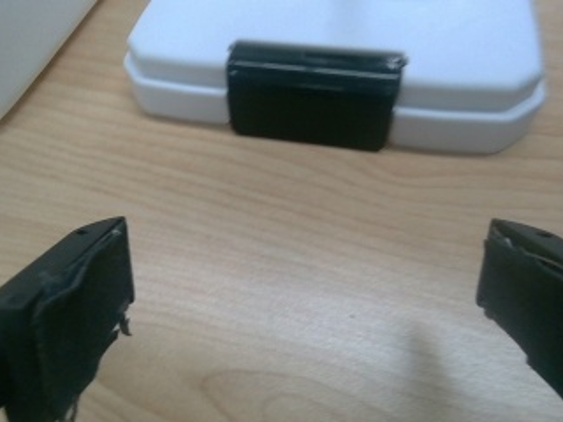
the spot at pixel [368, 225] depth value ... 14 cm
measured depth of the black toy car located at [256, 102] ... not in frame
